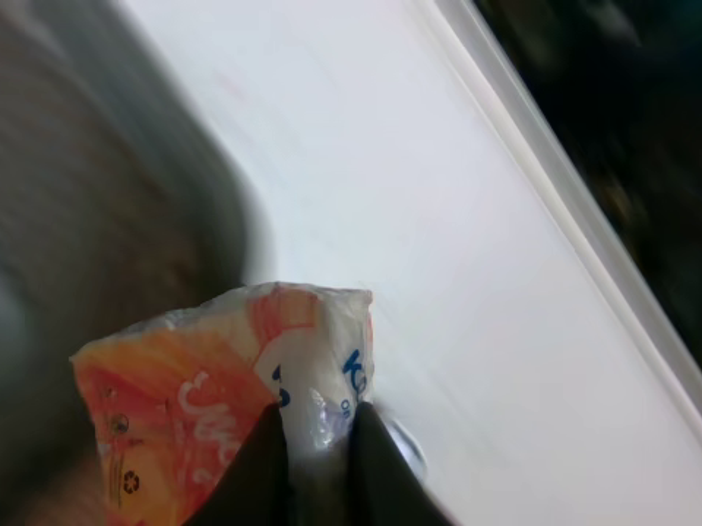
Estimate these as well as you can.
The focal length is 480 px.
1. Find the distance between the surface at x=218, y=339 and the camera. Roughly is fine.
Somewhere near 0.10 metres.
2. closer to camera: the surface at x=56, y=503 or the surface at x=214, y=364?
It looks like the surface at x=214, y=364 is nearer.
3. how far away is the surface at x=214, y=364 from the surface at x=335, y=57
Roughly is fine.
Roughly 0.36 metres in a straight line.
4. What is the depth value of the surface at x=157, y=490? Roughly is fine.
Roughly 0.11 metres from the viewpoint.
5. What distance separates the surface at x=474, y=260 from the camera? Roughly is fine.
Its depth is about 0.47 metres.
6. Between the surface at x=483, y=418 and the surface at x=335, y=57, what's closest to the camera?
Going with the surface at x=335, y=57.
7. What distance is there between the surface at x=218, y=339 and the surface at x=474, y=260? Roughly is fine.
Looks like 0.40 metres.
